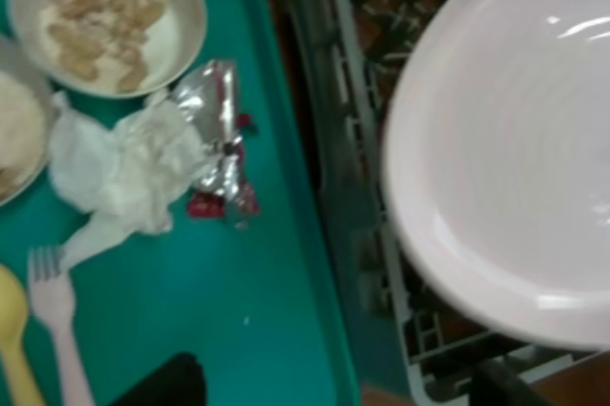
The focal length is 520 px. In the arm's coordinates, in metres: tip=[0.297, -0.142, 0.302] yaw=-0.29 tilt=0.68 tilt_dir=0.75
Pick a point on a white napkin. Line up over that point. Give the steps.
White napkin: pixel (124, 169)
Going straight down, the gripper lands at: (179, 287)
Error right in the image ≈ -0.042 m
Error up in the image ≈ 0.081 m
Image right, in the arm's axes = (cos(yaw), sin(yaw)) = (cos(-0.29), sin(-0.29)) = (0.958, -0.286)
Image up, in the arm's axes = (-sin(yaw), cos(yaw)) = (0.286, 0.958)
Move = error right × image right + error up × image up = -0.042 × (0.958, -0.286) + 0.081 × (0.286, 0.958) = (-0.017, 0.090) m
New position = tip + move = (0.297, -0.142) + (-0.017, 0.090) = (0.280, -0.052) m
Distance to move = √((-0.017)² + 0.090²) = 0.092 m
Lined up before the move (within 0.02 m)? 0.092 ≥ 0.02, so no
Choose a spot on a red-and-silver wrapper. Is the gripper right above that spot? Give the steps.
Red-and-silver wrapper: pixel (204, 93)
Going straight down, the gripper lands at: (179, 287)
Error right in the image ≈ 0.008 m
Error up in the image ≈ 0.138 m
Image right, in the arm's axes = (cos(yaw), sin(yaw)) = (cos(-0.29), sin(-0.29)) = (0.958, -0.286)
Image up, in the arm's axes = (-sin(yaw), cos(yaw)) = (0.286, 0.958)
Move = error right × image right + error up × image up = 0.008 × (0.958, -0.286) + 0.138 × (0.286, 0.958) = (0.047, 0.130) m
New position = tip + move = (0.297, -0.142) + (0.047, 0.130) = (0.344, -0.012) m
Distance to move = √(0.047² + 0.130²) = 0.138 m
Lined up (within 0.02 m)? 0.138 ≥ 0.02, so no
